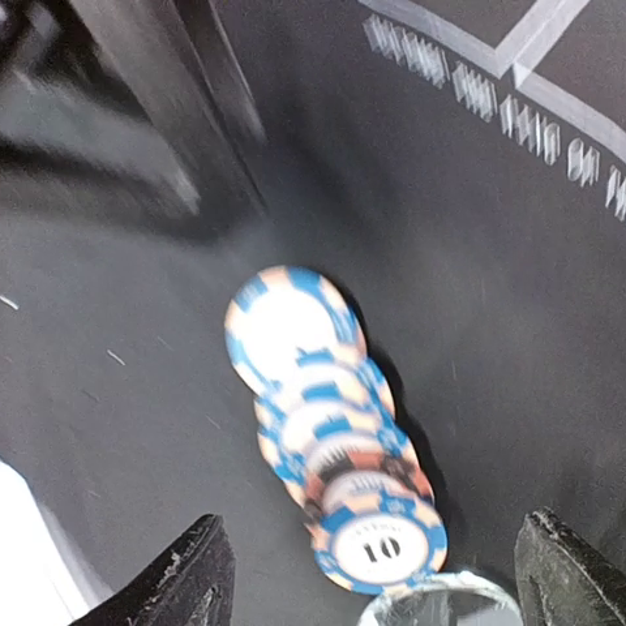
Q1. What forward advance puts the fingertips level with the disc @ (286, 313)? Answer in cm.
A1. Approximately 5.3 cm.

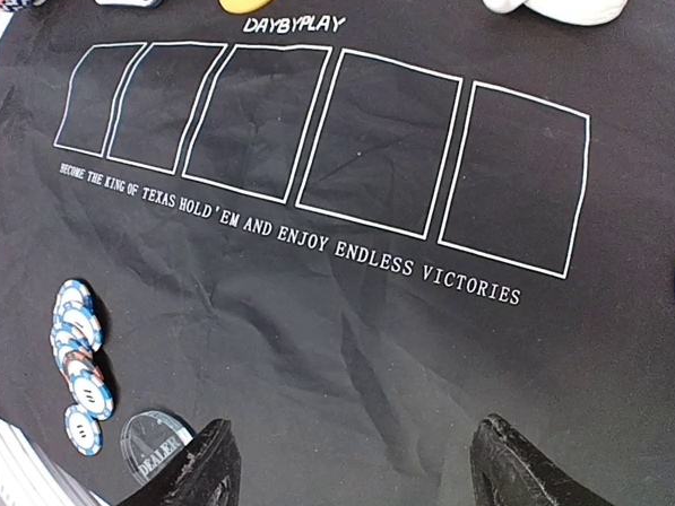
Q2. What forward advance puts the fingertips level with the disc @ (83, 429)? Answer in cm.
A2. Approximately 7.2 cm.

